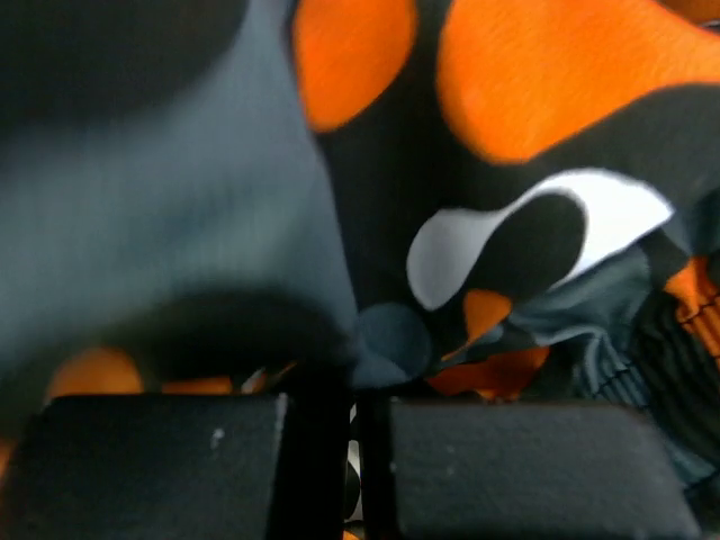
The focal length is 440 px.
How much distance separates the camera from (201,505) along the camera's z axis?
30mm

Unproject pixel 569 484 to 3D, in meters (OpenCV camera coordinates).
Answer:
(0.015, 0.015, 0.031)

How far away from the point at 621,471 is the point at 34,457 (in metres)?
0.043

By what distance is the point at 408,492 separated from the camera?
1.30 inches

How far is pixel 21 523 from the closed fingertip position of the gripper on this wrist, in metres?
0.121

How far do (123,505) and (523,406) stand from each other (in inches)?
1.20

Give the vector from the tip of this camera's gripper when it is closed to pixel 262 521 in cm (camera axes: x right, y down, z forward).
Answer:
(-0.4, 0.0, -11.7)

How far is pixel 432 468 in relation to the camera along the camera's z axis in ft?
0.107

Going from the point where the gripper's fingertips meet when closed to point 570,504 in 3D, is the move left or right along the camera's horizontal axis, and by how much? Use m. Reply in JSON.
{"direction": "right", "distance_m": 0.018}

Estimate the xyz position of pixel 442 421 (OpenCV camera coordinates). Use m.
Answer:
(0.006, 0.012, 0.034)

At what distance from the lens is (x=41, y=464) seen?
0.105ft

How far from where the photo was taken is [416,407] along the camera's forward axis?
0.036 metres

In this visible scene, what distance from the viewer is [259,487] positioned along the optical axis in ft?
0.108

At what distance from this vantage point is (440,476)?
32 mm

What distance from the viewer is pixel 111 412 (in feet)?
0.114

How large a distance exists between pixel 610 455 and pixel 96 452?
0.126 feet

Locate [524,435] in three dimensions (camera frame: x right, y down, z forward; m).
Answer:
(0.012, 0.012, 0.034)

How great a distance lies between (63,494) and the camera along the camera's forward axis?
31 mm
